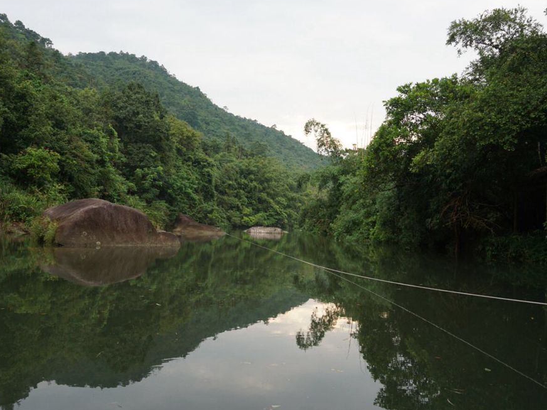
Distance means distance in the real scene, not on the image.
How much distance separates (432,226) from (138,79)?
61.7 metres

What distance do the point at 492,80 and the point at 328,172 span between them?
20.0 m

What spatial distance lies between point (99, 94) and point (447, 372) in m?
36.6

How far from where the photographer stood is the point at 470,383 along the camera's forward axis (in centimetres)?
312

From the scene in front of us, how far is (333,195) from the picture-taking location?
32704 millimetres

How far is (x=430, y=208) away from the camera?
14.5 meters

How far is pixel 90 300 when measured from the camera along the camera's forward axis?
17.8ft

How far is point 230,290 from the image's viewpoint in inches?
273

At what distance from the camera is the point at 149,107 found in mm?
30341

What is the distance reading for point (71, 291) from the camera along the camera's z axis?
19.5ft

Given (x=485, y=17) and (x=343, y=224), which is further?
(x=343, y=224)

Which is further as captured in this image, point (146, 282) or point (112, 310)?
point (146, 282)

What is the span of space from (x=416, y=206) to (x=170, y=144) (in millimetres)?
21119

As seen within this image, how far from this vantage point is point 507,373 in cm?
332

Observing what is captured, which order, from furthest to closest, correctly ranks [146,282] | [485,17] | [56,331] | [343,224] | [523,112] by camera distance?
[343,224]
[485,17]
[523,112]
[146,282]
[56,331]

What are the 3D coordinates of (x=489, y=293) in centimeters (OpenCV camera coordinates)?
(338, 138, 690)

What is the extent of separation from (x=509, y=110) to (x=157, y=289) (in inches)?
326

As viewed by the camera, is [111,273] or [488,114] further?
[488,114]

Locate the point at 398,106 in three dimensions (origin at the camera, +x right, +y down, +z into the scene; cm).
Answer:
(404, -319, 1413)

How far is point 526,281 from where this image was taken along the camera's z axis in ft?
27.2

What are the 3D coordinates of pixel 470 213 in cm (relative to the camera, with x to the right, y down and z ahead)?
(596, 24, 1331)

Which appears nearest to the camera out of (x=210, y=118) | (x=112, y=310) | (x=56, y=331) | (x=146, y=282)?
(x=56, y=331)

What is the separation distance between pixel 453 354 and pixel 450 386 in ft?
2.48
